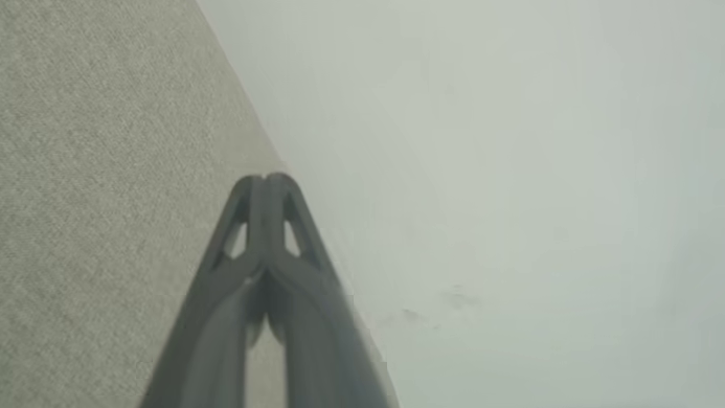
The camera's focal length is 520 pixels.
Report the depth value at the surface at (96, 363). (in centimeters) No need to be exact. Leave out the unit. 19
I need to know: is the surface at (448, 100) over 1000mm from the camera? No.
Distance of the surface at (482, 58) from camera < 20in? No.
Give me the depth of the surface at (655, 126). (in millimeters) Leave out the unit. 724
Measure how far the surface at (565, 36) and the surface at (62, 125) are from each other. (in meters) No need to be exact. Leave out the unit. 0.60
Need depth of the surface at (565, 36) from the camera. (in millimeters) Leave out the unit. 632
